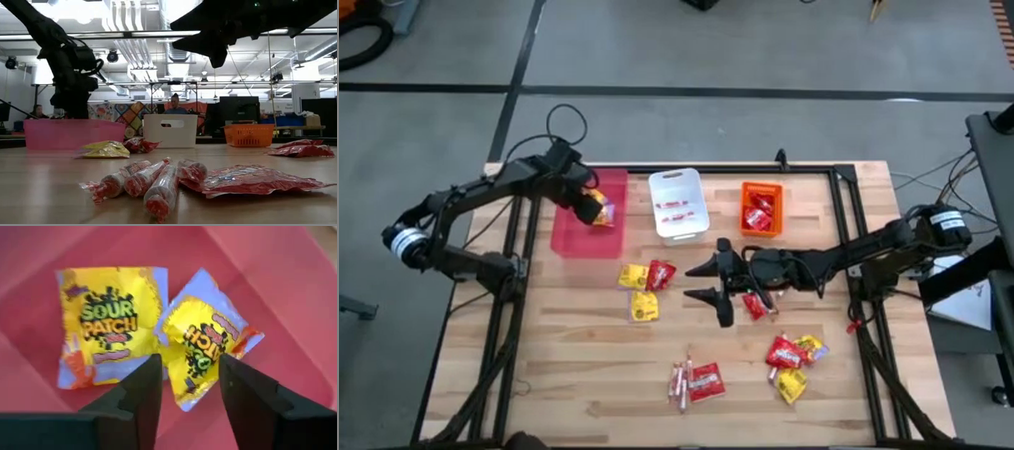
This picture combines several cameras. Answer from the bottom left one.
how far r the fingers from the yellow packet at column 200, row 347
Estimated at 5 centimeters.
